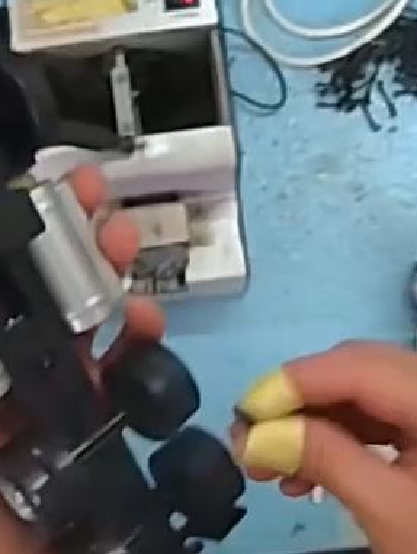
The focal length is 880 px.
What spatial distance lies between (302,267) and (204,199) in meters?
0.112

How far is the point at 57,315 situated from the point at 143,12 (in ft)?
0.906

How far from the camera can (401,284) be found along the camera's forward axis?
63.5cm

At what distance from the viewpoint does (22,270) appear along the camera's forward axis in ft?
0.943

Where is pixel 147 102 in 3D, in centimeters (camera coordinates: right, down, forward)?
(-4.1, -11.7, 60.1)

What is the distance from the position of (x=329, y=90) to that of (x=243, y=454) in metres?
0.442

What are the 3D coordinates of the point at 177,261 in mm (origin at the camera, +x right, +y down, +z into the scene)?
(-19, -9, 552)

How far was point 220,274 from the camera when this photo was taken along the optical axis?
0.564m

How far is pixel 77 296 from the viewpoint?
30.0 centimetres

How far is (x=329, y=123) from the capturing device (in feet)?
2.149

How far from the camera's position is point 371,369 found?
0.860 ft

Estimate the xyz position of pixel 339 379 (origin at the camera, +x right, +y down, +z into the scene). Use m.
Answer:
(0.039, 0.031, 0.262)

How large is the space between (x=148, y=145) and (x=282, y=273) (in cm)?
17.3

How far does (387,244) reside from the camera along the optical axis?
64.4 centimetres

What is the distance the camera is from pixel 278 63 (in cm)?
65.9

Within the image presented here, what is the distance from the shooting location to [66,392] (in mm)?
300

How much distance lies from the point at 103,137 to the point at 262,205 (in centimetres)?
18.4

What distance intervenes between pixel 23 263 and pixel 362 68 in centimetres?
43.4
